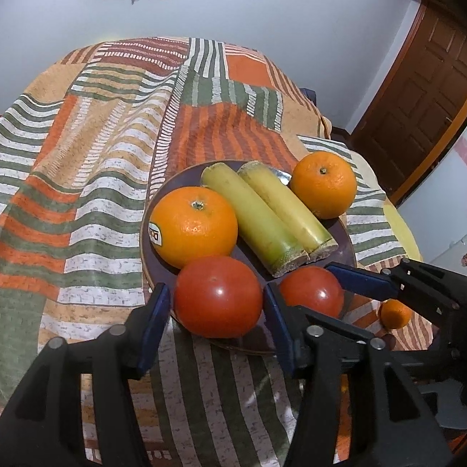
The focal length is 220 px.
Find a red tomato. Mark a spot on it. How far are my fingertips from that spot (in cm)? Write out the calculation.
Where the fingertips would meet: pixel (217, 289), depth ≈ 13.1 cm
Red tomato: pixel (218, 298), depth ≈ 10.0 cm
Ahead = object depth − fingertip depth = 10.0 − 13.1 = -3.1 cm
Right of the fingertips ≈ 0.0 cm
Down from the fingertips ≈ -0.4 cm
Total distance = √(ahead² + right² + down²) = √((-3.1)² + 0.0² + (-0.4)²) = 3.1 cm
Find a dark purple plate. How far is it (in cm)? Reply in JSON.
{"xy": [149, 267], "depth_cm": 14.6}
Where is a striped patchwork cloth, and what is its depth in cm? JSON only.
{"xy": [55, 200], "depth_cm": 17.1}
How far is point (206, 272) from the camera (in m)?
0.107
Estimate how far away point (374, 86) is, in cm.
129.9
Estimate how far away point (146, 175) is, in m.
0.209
